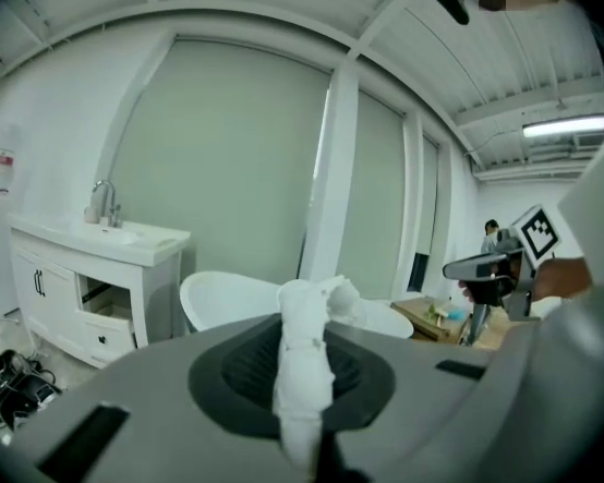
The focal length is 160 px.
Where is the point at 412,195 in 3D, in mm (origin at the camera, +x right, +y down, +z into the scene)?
(1117, -447, 1466)

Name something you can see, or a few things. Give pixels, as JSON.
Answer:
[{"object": "bunched mat", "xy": [306, 361]}]

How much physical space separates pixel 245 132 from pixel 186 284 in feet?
3.537

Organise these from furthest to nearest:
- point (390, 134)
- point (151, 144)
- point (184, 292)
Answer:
1. point (390, 134)
2. point (151, 144)
3. point (184, 292)

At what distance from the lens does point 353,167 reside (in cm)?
132.8

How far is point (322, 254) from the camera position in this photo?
3.850ft

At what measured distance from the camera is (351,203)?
135.3cm

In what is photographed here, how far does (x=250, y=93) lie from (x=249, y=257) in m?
1.291

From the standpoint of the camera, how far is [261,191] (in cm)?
111.8

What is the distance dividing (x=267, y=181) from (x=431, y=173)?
214.0 cm

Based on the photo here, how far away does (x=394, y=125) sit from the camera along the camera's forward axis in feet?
4.814

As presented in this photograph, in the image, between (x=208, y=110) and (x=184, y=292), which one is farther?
(x=208, y=110)

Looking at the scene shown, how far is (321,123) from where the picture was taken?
3.984 ft

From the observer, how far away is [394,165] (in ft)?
4.916

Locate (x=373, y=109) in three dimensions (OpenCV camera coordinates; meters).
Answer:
(0.763, -1.347, 1.352)

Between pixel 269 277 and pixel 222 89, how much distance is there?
4.973 feet

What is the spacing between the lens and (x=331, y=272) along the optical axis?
1.214 meters

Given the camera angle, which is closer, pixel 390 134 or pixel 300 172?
pixel 300 172
